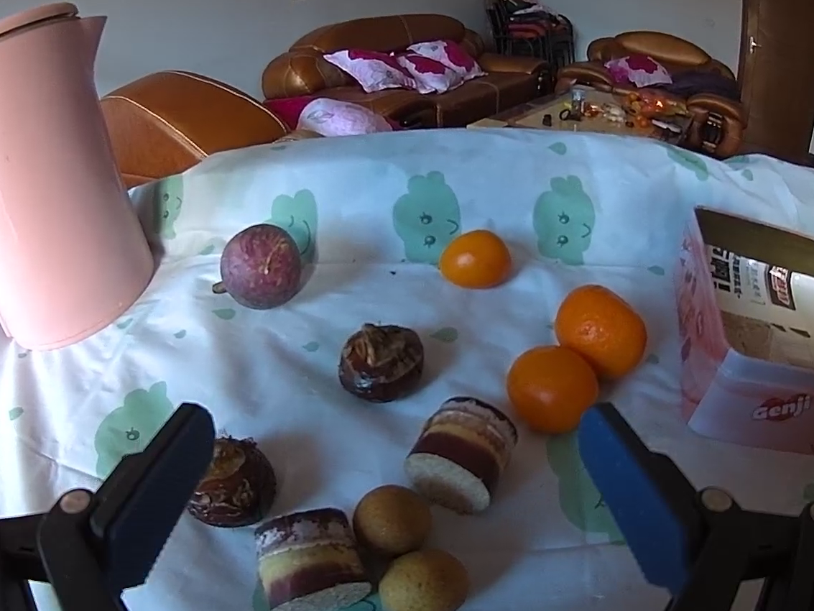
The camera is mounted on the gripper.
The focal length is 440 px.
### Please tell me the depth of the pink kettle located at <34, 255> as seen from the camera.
20.7 cm.

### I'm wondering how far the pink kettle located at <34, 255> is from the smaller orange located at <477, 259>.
Straight line: 27.7 cm.

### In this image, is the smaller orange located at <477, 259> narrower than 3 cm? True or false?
false

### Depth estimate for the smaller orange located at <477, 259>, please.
Depth: 24.9 cm.

